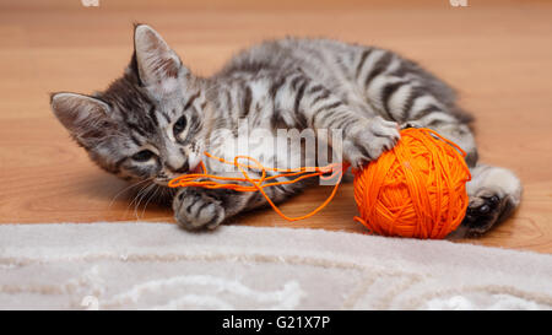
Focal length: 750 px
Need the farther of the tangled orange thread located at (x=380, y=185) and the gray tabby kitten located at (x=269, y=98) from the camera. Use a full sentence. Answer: Of the tangled orange thread located at (x=380, y=185) and the gray tabby kitten located at (x=269, y=98), the one sitting further away is the gray tabby kitten.
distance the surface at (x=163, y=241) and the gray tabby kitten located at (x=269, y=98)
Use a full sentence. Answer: Going straight from the surface at (x=163, y=241) to the gray tabby kitten located at (x=269, y=98) covers 4.3 in.
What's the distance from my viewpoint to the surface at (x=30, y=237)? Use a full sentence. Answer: The estimated depth of the surface at (x=30, y=237) from the camera is 15.6 in.
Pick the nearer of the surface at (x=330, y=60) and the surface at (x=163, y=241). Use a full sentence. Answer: Of the surface at (x=330, y=60) and the surface at (x=163, y=241), the one in front from the camera's view is the surface at (x=163, y=241).
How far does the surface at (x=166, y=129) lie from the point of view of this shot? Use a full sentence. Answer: The camera's distance to the surface at (x=166, y=129) comes out to 15.9 in.
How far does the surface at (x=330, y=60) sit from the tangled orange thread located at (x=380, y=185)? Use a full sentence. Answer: The surface at (x=330, y=60) lies at a distance from the tangled orange thread located at (x=380, y=185) of about 6.7 in.
